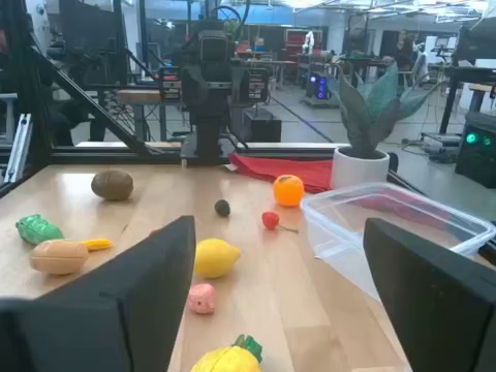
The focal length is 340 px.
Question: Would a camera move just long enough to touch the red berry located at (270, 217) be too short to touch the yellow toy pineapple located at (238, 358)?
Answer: No.

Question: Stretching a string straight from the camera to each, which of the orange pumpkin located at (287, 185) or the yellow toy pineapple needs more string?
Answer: The orange pumpkin.

